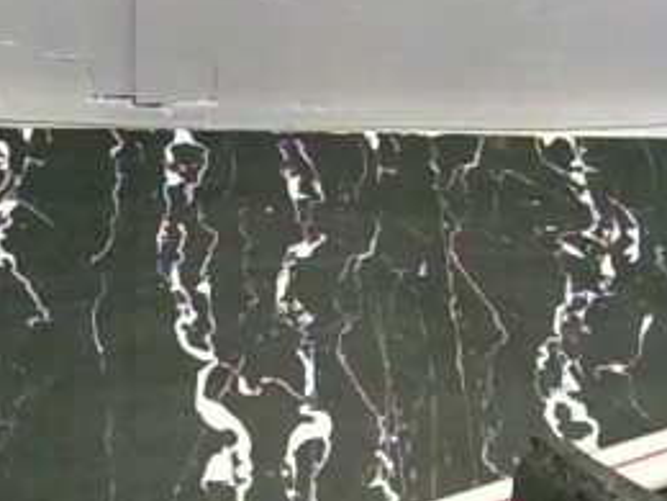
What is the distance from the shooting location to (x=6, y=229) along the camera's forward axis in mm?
558

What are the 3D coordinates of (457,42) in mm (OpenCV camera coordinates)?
(64, -108, 597)

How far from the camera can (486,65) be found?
615 millimetres

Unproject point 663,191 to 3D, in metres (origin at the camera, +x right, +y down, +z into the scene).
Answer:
(0.180, -0.031, 0.630)

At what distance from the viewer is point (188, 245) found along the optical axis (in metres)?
0.568

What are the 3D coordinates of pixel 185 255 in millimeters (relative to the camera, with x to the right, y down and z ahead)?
(-76, 3, 565)

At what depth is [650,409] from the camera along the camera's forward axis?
21.75 inches

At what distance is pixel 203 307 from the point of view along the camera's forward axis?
550mm

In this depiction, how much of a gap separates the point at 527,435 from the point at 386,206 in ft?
0.471

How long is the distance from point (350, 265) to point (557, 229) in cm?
11.6

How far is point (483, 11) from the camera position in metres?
0.581

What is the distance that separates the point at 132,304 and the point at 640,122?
0.310m

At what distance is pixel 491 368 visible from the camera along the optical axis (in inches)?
21.79

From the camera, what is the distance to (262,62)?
23.26 inches

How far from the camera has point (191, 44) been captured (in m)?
0.576

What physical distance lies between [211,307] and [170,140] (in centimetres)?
10.7

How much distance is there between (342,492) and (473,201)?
0.604 feet

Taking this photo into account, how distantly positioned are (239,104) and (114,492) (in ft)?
0.755
